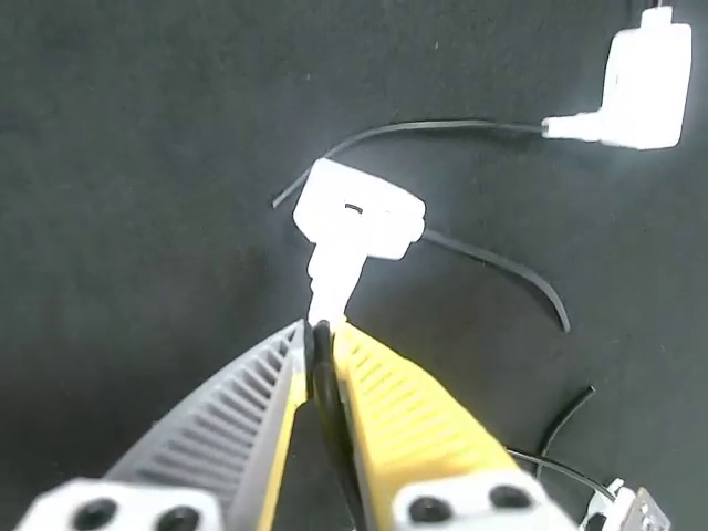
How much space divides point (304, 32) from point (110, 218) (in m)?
0.105

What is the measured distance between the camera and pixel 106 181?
19.3 cm

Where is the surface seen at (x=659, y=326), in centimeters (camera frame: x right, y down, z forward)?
(20.7, 4.4, 32.9)

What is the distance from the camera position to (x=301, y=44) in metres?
0.197

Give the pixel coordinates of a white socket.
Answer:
[360, 211]

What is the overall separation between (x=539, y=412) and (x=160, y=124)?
28.3 cm

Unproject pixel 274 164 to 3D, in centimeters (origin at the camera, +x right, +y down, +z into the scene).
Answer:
(-2.8, -4.0, 21.1)

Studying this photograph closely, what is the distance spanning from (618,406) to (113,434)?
32.1 centimetres

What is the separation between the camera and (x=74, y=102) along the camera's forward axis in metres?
0.180

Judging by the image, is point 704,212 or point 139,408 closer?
point 139,408

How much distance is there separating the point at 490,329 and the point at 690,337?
0.166m

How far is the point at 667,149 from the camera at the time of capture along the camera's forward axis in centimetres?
27.2

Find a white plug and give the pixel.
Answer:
(330, 278)

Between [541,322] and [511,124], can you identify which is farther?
[541,322]

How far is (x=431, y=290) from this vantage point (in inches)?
10.31

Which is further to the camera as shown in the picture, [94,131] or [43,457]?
[43,457]

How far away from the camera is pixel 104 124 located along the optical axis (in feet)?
0.608

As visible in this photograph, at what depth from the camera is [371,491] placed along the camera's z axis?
3.28 inches

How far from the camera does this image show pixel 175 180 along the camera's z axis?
20.1 centimetres
